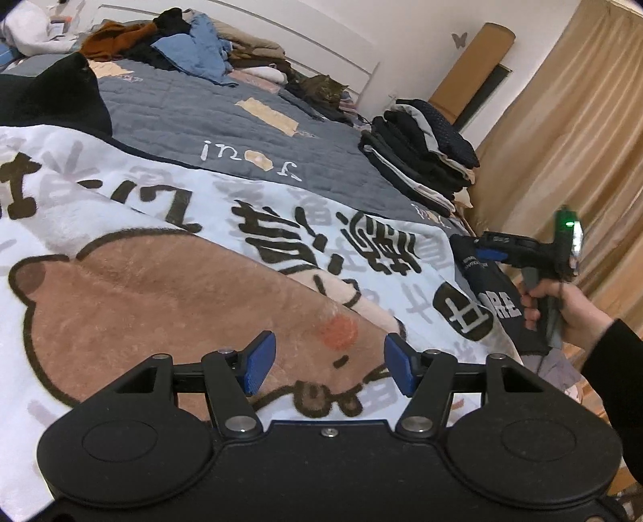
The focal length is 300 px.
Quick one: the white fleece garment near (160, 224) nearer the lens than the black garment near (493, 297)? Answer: yes
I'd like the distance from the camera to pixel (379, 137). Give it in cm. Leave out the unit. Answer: 96.0
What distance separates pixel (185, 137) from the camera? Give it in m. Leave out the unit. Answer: 0.427
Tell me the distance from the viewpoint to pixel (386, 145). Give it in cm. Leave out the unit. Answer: 93.8
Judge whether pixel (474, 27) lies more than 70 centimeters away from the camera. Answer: yes
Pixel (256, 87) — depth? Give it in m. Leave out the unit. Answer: 0.999
